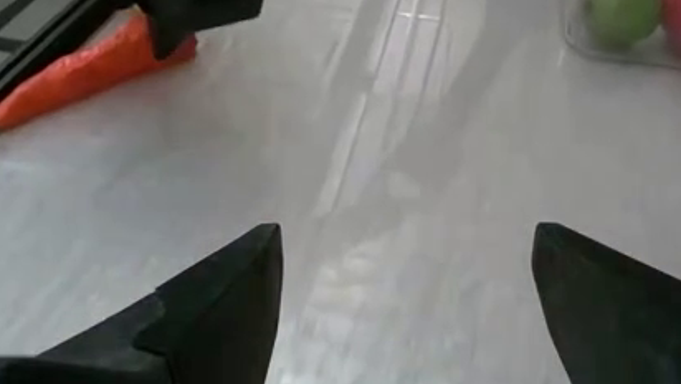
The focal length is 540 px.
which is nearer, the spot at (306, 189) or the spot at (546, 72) The spot at (306, 189).
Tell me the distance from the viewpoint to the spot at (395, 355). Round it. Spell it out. Twenty-seven centimetres.
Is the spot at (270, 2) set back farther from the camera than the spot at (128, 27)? Yes.
